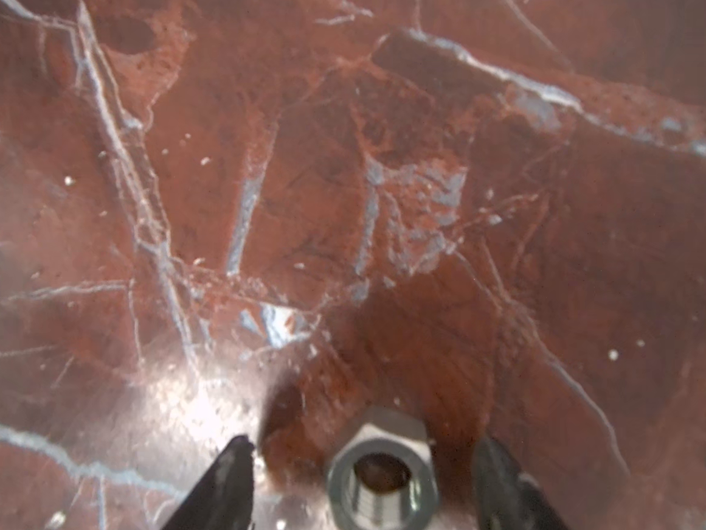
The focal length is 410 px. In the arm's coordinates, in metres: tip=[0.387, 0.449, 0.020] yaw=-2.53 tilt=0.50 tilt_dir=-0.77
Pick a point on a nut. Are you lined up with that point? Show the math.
Nut: at (380, 484)
Where the gripper would land: (365, 453)
Error right in the picture: about 0.003 m
Error up in the picture: about -0.010 m
Picture right, in the arm's axes = (cos(yaw), sin(yaw)) = (cos(-2.53), sin(-2.53)) = (-0.819, -0.574)
Picture up, in the arm's axes = (-sin(yaw), cos(yaw)) = (0.574, -0.819)
Move = error right * picture right + error up * picture up = 0.003 * (-0.819, -0.574) + (-0.010) * (0.574, -0.819) = (-0.008, 0.006) m
Target = tip + move = (0.387, 0.449) + (-0.008, 0.006) = (0.379, 0.455) m
Length of the move = sqrt((-0.008)^2 + 0.006^2) = 0.010 m
Lined up (within 0.02 m)? 0.010 < 0.02, so yes
